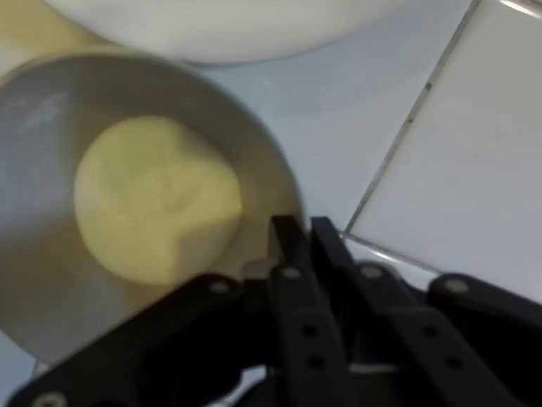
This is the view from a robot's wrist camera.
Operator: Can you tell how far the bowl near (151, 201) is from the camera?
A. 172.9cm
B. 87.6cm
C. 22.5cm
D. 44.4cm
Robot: C
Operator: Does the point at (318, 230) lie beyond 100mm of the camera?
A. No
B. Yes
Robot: B
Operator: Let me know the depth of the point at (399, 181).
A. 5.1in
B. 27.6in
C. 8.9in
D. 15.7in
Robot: C
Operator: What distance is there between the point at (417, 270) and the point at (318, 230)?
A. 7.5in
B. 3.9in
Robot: B
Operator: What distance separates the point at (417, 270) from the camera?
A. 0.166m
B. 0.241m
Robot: B
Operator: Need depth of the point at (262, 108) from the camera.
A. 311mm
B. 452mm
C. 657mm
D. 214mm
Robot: D
